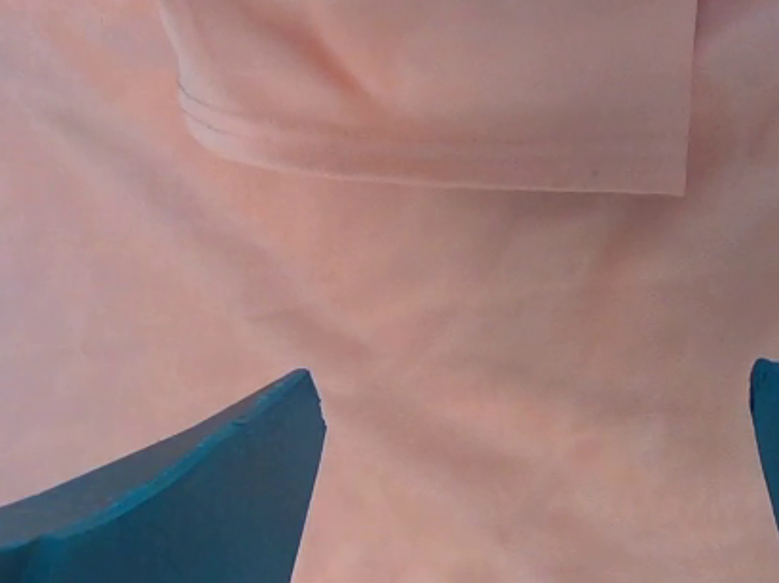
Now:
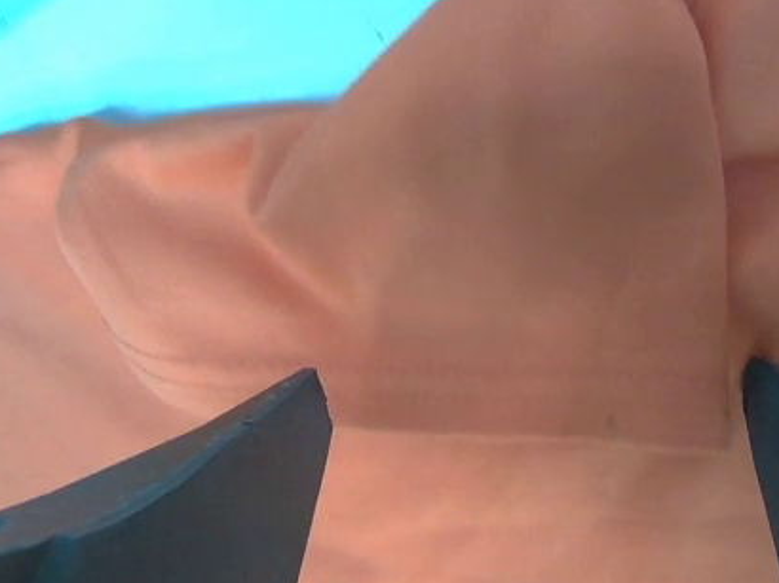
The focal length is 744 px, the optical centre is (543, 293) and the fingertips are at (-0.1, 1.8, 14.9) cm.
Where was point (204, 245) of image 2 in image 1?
[278, 26]
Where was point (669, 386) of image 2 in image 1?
[643, 144]
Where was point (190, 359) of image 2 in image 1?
[254, 117]
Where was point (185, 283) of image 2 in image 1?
[258, 54]
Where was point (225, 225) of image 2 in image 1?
[299, 9]
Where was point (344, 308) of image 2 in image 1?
[391, 87]
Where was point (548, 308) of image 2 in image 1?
[555, 88]
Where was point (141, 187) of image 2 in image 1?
out of view
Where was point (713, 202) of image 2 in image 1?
[688, 3]
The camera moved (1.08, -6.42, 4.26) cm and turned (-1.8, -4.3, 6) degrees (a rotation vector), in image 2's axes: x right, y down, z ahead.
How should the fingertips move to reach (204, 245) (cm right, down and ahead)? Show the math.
In image 1: (278, 26)
Lens distortion: small
Corrected for the turn = (278, 26) rotated by (1.8, 4.3, -6) degrees = (310, 32)
Parallax in y = 32 - 245 = -213 px
Pixels from centre = 32 - 293 = -261 px
Depth = (focal length × move down - pixels from centre × move ahead) / parallax = (744 × (-6.42) - (-261) × 4.26) / (-213) = (-4776.48 - (-1111.86)) / (-213) = -3664.62 / (-213) = 17.2 cm
Right of the camera = (x - centre x) × depth / focal length = (204 - 543) × 17.2 / 744 = -7.8 cm
Down from the camera = (y - centre y) × depth / focal length = (245 - 293) × 17.2 / 744 = -1.1 cm
From the fingertips = (right, down, depth) - fingertips = (-7.8, -1.1, 17.2) - (-0.1, 1.8, 14.9) = (-7.7, -2.9, 2.3) cm
Between the fingers? no
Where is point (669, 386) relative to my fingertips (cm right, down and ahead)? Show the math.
In image 1: (643, 144)
Lens distortion: small
Corrected for the turn = (643, 144) rotated by (1.8, 4.3, -6) degrees = (684, 105)
Parallax in y = 105 - 386 = -281 px
Pixels from centre = 105 - 293 = -188 px
Depth = (focal length × move down - pixels from centre × move ahead) / parallax = (744 × (-6.42) - (-188) × 4.26) / (-281) = (-4776.48 - (-800.88)) / (-281) = -3975.6 / (-281) = 14.1 cm
Right of the camera = (x - centre x) × depth / focal length = (669 - 543) × 14.1 / 744 = 2.4 cm
Down from the camera = (y - centre y) × depth / focal length = (386 - 293) × 14.1 / 744 = 1.8 cm
From the fingertips = (right, down, depth) - fingertips = (2.4, 1.8, 14.1) - (-0.1, 1.8, 14.9) = (2.5, 0.0, -0.8) cm
Between the fingers? maybe
